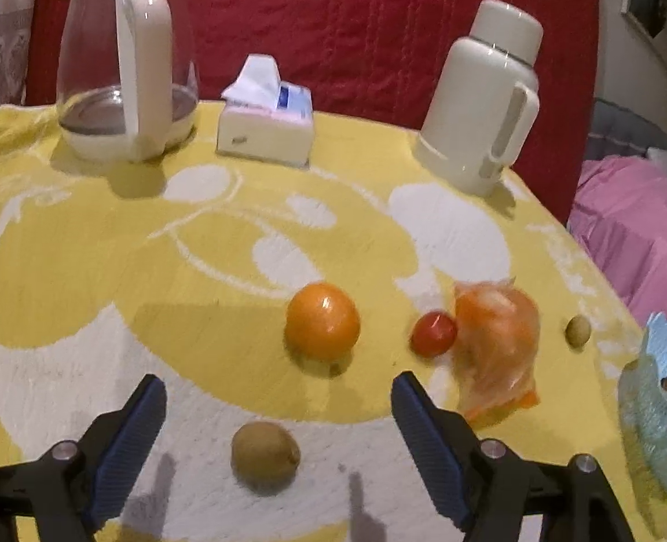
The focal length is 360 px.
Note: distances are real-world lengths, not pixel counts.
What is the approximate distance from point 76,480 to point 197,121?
15.45 inches

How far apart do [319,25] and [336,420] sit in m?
0.846

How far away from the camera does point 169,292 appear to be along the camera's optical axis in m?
0.192

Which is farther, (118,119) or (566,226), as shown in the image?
(566,226)

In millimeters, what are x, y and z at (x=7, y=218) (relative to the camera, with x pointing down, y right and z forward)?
(-43, -235, 177)

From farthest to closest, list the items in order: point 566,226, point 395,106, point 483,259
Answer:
point 566,226 > point 395,106 > point 483,259

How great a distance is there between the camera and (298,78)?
0.756 meters

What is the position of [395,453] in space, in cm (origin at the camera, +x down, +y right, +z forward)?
(9.0, 3.4, 16.0)

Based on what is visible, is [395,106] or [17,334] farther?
[395,106]

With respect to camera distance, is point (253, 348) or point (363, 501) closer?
point (363, 501)

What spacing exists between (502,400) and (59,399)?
0.760 ft

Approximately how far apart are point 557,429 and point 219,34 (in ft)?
2.932

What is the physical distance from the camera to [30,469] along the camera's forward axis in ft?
0.161

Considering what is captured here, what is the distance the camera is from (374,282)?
24.7 cm

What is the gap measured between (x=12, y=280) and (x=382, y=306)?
24.2cm

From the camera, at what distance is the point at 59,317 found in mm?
154

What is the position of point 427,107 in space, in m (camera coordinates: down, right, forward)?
(-0.432, 0.261, 0.860)

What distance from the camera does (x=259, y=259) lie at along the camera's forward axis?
23.0 cm

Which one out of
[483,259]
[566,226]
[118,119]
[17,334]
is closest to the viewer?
[17,334]

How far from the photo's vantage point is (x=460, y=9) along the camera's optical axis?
0.742m

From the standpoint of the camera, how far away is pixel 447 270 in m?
0.283

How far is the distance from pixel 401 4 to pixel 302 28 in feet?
0.900

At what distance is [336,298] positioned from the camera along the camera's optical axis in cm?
18.3
